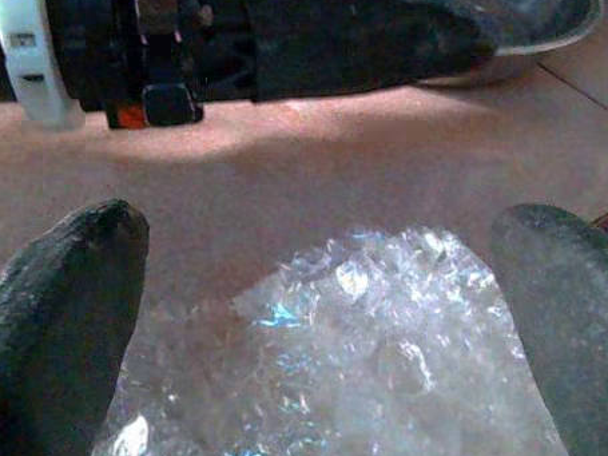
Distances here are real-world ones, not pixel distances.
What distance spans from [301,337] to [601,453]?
6.4 cm

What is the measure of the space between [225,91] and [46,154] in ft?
0.322

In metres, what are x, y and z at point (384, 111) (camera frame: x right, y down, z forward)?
(0.034, -0.050, 0.225)

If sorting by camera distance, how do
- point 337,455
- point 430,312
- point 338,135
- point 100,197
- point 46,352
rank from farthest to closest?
point 338,135 > point 100,197 > point 430,312 > point 337,455 > point 46,352

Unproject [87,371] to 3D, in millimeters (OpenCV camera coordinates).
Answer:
(-29, 19, 71)

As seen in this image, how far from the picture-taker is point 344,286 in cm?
12.8

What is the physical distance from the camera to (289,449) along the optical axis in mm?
103

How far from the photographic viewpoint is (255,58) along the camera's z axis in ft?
0.417

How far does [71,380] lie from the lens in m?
0.068

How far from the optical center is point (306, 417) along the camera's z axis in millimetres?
107

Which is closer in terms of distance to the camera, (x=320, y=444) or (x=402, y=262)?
(x=320, y=444)

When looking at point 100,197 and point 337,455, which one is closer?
point 337,455

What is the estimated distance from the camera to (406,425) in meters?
0.105

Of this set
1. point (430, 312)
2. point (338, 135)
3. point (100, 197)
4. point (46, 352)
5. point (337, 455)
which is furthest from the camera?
point (338, 135)

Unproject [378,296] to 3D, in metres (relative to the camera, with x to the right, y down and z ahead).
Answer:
(0.018, 0.016, 0.127)

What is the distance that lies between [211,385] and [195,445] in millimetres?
13

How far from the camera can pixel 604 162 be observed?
0.700ft

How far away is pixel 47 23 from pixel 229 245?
8.2cm

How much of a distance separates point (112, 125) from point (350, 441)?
0.111 m

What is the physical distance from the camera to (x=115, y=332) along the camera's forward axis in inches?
3.16

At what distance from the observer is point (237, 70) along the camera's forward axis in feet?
0.428

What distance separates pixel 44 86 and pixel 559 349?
12.7cm
